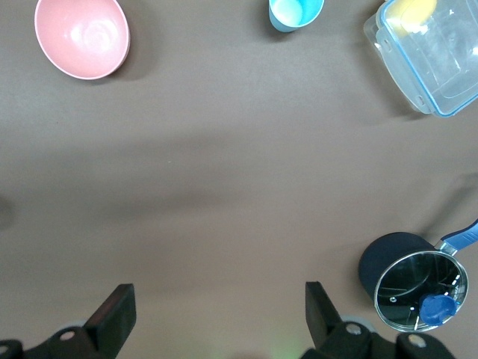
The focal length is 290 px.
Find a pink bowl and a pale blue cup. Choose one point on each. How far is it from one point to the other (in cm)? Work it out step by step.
Pink bowl: pixel (82, 34), depth ≈ 45.8 cm
Pale blue cup: pixel (289, 15), depth ≈ 46.1 cm
Difference across the image ≈ 33.3 cm
Depth difference = 46.1 − 45.8 = 0.3 cm
Straight-line distance = √(difference across the image² + depth difference²) = √(33.3² + 0.3²) = 33.3 cm
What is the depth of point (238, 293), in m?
0.613
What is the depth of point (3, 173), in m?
0.530
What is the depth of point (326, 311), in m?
0.118
